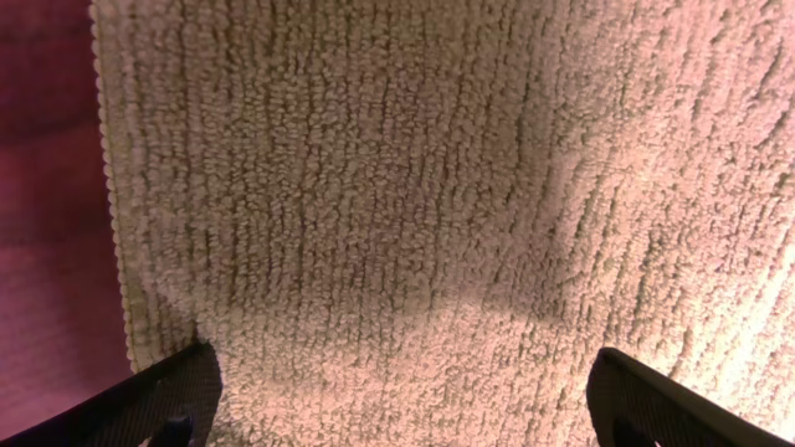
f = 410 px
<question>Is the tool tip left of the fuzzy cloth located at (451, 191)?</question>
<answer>Yep.</answer>
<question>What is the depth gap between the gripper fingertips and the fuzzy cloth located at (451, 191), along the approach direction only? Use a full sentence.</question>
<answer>Looking down the gripper's axis, the fingertips are behind the fuzzy cloth located at (451, 191) by 1.5 cm.</answer>
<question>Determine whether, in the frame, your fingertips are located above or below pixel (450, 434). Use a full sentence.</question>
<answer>The fingertips appear above pixel (450, 434) in the frame.</answer>
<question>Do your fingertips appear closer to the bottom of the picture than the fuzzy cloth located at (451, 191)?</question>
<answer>Yep.</answer>
